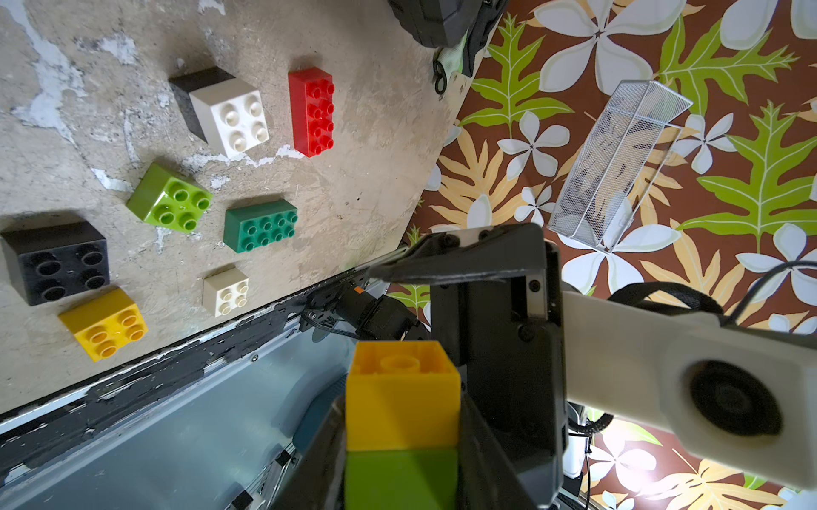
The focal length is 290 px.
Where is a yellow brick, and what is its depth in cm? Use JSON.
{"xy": [404, 376], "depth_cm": 8.1}
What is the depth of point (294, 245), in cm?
35.2
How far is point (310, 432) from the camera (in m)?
0.687
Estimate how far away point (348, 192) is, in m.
0.402
